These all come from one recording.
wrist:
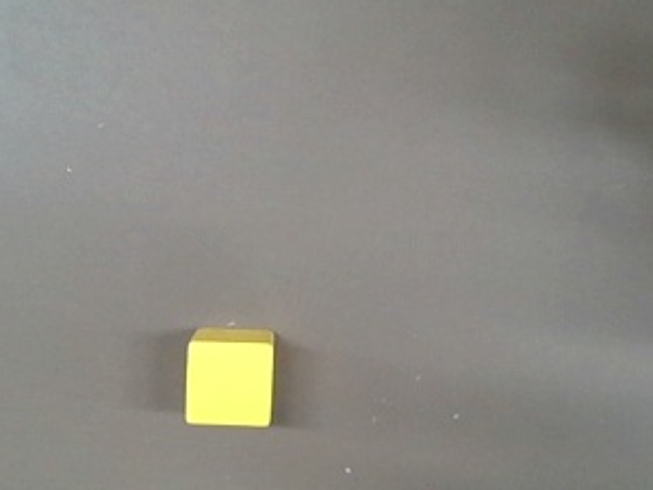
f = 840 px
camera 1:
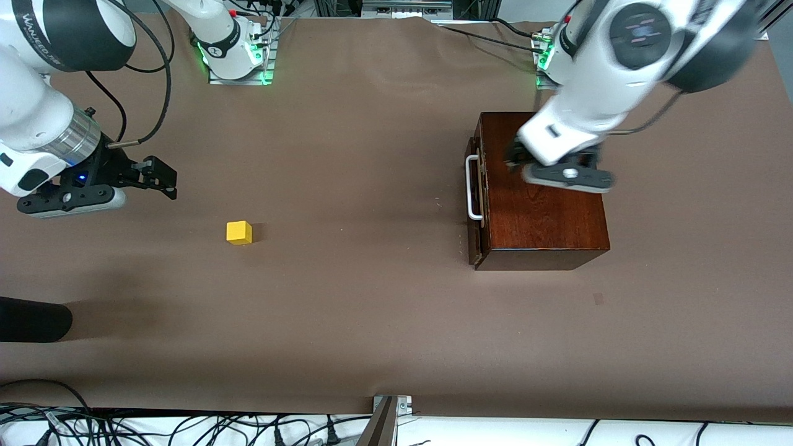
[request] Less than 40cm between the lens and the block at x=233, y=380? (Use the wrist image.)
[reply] No
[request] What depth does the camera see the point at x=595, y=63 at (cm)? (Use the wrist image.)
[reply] 53
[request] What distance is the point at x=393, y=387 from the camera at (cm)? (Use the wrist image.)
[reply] 54
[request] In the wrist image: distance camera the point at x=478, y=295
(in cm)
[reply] 54
